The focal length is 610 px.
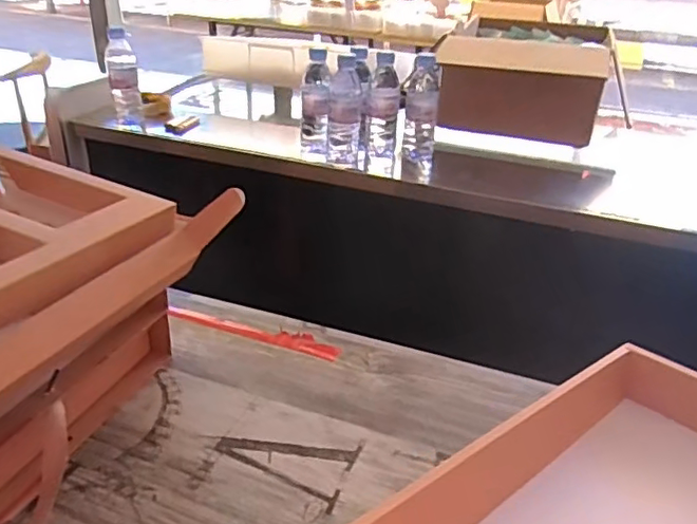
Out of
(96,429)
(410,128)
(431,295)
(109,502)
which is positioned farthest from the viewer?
(431,295)

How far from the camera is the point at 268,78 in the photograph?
1.510 m

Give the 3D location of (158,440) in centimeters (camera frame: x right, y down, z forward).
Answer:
(-19.1, 17.9, 61.6)

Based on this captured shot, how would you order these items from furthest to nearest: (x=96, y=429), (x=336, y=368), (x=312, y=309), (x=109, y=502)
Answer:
(x=312, y=309)
(x=336, y=368)
(x=96, y=429)
(x=109, y=502)

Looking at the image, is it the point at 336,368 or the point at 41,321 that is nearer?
the point at 41,321

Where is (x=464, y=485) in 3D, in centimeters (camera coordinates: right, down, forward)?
(9.8, 18.9, 51.8)

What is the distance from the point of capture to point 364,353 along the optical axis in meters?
0.749

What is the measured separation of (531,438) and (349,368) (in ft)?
0.787

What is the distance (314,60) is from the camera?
1066mm

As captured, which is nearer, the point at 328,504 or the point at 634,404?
the point at 328,504

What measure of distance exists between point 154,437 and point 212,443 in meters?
0.061

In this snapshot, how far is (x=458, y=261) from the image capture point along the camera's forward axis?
119.5cm

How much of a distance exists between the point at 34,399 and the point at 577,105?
3.363 feet

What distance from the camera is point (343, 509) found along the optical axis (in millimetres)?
547

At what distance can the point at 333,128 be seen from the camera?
1.084m

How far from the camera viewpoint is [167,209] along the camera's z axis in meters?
0.582

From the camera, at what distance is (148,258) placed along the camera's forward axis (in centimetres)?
55.2

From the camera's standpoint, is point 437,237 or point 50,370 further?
point 437,237

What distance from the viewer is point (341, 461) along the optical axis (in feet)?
1.960

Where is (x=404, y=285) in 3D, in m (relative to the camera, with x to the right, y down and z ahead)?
(0.119, 0.050, 1.284)

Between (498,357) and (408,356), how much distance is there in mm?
470

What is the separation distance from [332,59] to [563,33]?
2.270ft

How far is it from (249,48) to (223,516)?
1.209m
